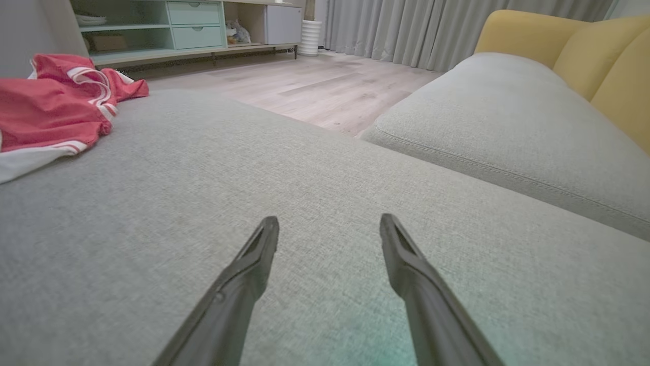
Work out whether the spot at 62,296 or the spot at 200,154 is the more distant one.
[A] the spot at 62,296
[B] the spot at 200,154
[B]
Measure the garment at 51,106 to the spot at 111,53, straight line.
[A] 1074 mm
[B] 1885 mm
[B]
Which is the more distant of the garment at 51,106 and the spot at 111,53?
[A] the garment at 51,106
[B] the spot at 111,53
[B]
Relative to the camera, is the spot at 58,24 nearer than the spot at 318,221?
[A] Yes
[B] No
[B]
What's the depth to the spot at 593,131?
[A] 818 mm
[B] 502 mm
[B]
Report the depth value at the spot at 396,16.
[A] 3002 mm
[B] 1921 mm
[A]
